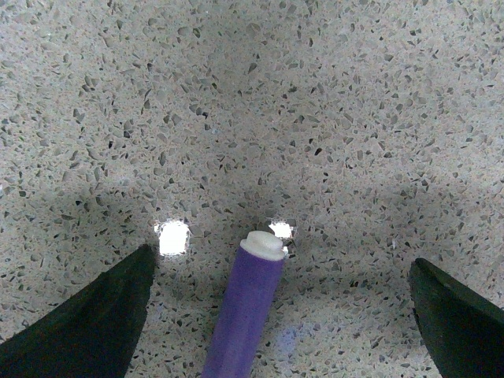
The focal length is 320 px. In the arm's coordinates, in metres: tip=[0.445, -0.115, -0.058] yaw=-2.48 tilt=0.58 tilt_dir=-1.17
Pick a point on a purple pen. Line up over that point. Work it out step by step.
Purple pen: at (256, 272)
Where the gripper would land: (279, 259)
Error right in the image ~ -0.008 m
Error up in the image ~ -0.002 m
Image right, in the arm's axes = (cos(yaw), sin(yaw)) = (cos(-2.48), sin(-2.48)) = (-0.789, -0.614)
Image up, in the arm's axes = (-sin(yaw), cos(yaw)) = (0.614, -0.789)
Move = error right * image right + error up * image up = -0.008 * (-0.789, -0.614) + (-0.002) * (0.614, -0.789) = (0.005, 0.006) m
New position = tip + move = (0.445, -0.115) + (0.005, 0.006) = (0.450, -0.109) m
Distance to move = sqrt(0.005**2 + 0.006**2) = 0.008 m
Lined up before moving (within 0.02 m)? 0.008 < 0.02, so yes
